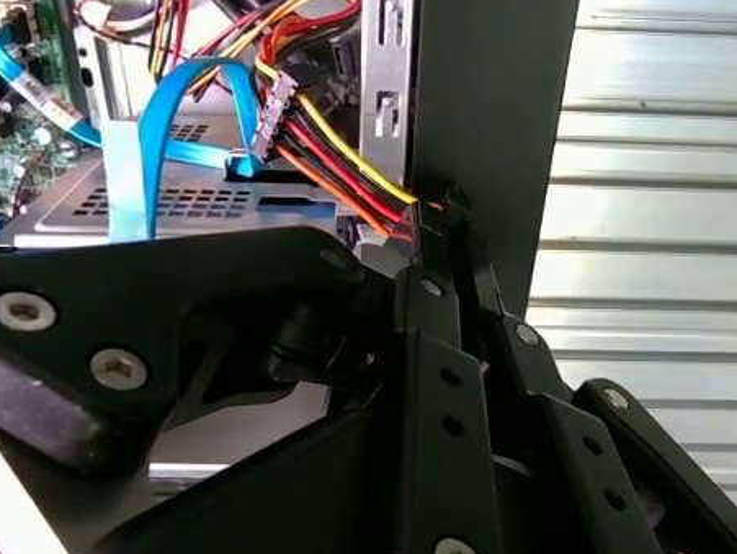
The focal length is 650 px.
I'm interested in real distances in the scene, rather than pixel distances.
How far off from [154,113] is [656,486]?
5.14 inches

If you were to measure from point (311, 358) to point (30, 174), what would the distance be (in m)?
0.280

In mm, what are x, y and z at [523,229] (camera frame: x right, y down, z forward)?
(42, -13, 174)

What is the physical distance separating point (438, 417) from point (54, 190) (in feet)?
0.682

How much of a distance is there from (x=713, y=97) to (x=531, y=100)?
0.227 metres

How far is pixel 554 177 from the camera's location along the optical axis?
355mm

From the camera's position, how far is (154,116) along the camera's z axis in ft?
0.498

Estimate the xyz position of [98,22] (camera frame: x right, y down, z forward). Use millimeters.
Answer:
(-119, -113, 290)

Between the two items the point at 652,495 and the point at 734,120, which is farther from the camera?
the point at 734,120

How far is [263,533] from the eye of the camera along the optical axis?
67 millimetres

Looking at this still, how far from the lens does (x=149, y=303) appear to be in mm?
84

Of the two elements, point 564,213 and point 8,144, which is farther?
point 564,213

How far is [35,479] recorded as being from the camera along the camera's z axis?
68 millimetres

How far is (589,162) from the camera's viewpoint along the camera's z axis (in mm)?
350

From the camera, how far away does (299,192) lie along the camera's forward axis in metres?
0.244

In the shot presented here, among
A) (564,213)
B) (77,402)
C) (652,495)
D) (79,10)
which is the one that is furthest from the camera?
(564,213)

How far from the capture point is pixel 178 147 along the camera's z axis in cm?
26.4
